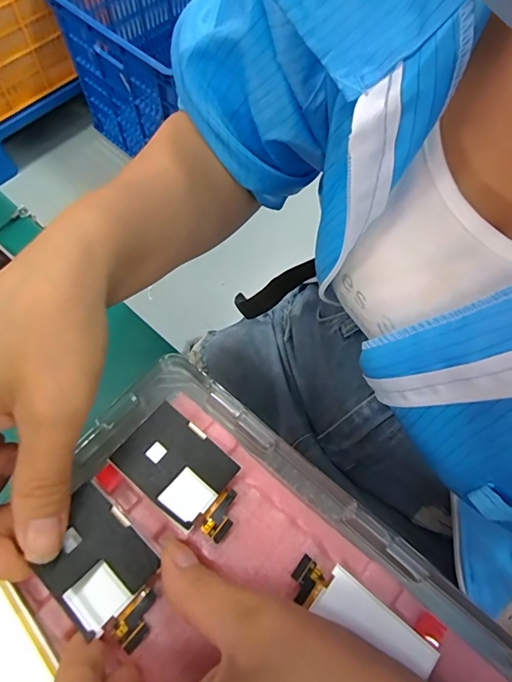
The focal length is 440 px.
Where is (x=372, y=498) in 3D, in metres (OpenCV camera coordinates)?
(0.102, 0.137, 0.377)

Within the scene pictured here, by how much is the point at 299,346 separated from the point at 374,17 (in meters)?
0.306

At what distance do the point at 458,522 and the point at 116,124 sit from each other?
4.420ft

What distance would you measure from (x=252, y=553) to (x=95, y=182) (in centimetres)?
143.4

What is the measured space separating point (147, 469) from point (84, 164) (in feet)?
4.668

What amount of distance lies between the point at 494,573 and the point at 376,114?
372 mm

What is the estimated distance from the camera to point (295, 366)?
1.469 ft

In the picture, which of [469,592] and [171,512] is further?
[469,592]

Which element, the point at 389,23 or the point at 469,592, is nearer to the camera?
the point at 389,23

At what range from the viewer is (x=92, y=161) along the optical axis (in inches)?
54.63

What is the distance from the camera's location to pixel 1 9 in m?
1.019

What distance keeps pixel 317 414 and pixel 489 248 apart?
0.266 meters

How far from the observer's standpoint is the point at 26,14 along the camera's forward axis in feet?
3.505

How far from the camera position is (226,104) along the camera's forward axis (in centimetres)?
26.5

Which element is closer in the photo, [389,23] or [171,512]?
[389,23]

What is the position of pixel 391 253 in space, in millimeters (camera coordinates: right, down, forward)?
(63, -41, 202)

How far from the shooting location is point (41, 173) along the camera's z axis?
4.362ft

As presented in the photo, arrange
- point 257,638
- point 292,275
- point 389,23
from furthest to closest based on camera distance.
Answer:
point 292,275 > point 389,23 > point 257,638

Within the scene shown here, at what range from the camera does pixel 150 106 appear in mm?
1087

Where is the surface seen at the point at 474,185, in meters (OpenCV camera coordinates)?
(0.095, -0.067, 0.188)

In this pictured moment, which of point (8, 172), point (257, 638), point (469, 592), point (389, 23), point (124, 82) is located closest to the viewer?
point (257, 638)

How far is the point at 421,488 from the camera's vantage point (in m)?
0.354

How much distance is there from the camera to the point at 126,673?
156mm
